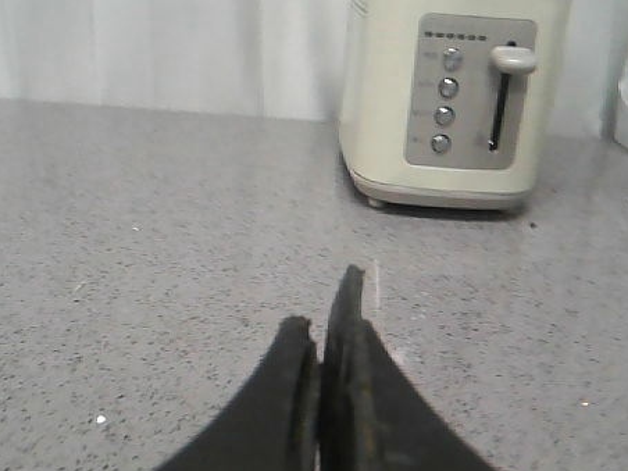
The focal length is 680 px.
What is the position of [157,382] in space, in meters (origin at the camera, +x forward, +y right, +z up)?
(0.326, -0.073, -0.069)

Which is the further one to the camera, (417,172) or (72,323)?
(417,172)

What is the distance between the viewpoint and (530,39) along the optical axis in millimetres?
464

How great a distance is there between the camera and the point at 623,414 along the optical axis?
324 mm

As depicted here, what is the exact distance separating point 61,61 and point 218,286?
0.444m

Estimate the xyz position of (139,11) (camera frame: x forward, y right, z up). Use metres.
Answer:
(0.714, -0.182, 0.234)

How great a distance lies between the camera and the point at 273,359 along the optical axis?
10.6cm

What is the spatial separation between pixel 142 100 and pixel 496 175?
0.422 m

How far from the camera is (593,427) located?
315 mm

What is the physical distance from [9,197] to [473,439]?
1.253ft

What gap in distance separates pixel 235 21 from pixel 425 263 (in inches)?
15.62

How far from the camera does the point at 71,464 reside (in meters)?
0.277

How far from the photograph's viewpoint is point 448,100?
0.481 meters

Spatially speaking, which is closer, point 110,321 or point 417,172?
point 110,321

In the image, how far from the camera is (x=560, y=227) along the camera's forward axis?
52.8 centimetres

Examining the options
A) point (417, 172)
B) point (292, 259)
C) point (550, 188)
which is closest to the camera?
point (292, 259)

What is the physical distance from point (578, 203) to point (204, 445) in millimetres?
558

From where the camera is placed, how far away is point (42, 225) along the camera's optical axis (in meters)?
0.475

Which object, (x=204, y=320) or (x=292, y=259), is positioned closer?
(x=204, y=320)

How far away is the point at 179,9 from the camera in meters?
0.714

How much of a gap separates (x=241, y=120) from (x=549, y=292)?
0.428m

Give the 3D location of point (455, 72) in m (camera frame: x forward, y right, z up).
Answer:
(0.472, 0.099, 0.114)

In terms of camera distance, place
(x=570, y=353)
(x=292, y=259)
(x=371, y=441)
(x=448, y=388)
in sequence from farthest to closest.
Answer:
1. (x=292, y=259)
2. (x=570, y=353)
3. (x=448, y=388)
4. (x=371, y=441)
